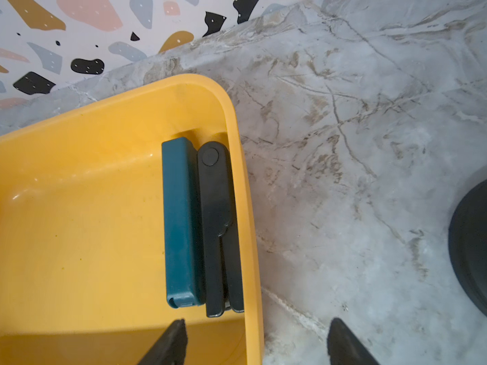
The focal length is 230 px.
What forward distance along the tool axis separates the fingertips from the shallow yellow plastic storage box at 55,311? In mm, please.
~110 mm
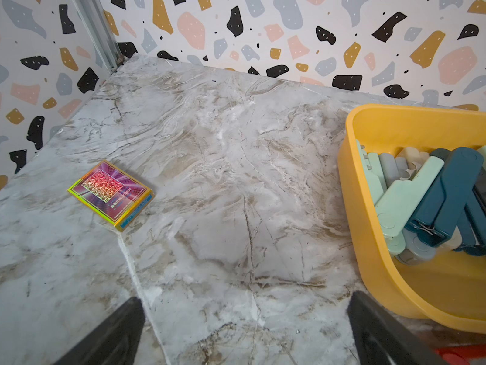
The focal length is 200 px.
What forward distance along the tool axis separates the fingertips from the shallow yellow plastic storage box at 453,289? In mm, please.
~90 mm
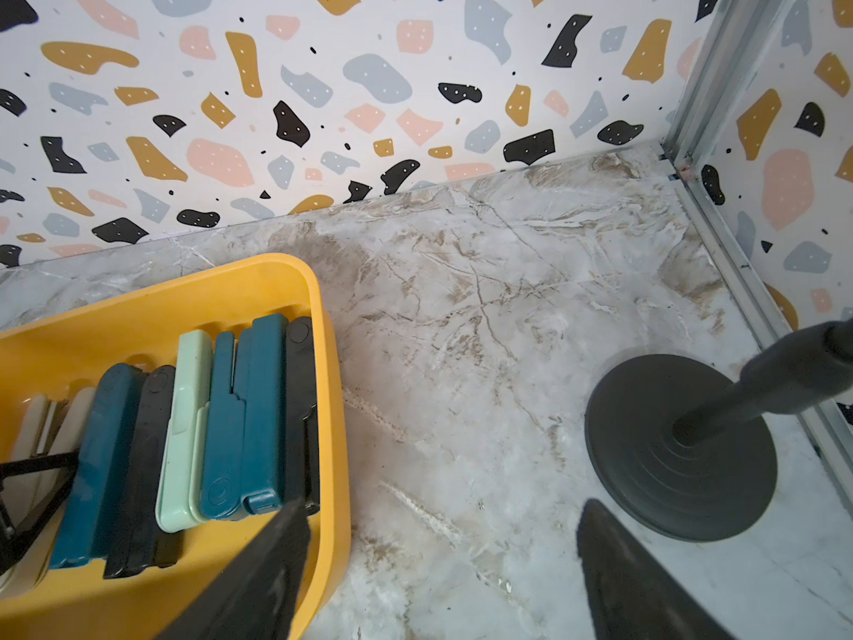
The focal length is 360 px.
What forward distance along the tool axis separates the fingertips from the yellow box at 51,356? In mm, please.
~199 mm
